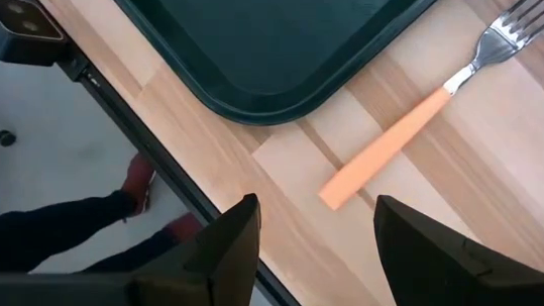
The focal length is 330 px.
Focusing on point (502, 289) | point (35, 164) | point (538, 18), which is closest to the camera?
point (502, 289)

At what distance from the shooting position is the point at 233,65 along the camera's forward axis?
25.7 centimetres

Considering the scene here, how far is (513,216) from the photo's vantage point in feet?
0.724

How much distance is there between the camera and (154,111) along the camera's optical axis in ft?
0.933

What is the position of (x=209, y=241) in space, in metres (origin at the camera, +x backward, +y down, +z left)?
(-0.072, 0.020, 0.014)

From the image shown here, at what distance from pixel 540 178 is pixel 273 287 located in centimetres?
22.1

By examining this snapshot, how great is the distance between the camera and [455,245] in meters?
0.068

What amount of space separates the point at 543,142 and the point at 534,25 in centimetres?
7.6

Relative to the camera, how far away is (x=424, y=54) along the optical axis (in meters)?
0.219

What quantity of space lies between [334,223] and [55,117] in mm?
1508

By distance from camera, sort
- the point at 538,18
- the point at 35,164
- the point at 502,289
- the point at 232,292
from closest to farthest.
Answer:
1. the point at 502,289
2. the point at 232,292
3. the point at 538,18
4. the point at 35,164

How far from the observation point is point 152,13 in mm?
255

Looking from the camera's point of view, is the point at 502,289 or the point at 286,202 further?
the point at 286,202

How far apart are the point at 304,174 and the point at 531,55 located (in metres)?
0.173

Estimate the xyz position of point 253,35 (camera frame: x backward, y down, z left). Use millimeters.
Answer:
(-249, -89, 14)

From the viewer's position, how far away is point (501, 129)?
21.4 cm

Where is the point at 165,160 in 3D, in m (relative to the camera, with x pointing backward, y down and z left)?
(-0.289, 0.006, 0.094)

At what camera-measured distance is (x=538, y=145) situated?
0.685 feet

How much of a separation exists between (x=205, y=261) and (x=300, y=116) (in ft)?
0.591

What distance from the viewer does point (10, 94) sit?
4.766ft

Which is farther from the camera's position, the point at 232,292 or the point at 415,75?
the point at 415,75

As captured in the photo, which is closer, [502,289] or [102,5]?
[502,289]

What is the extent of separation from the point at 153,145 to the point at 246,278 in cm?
23.0
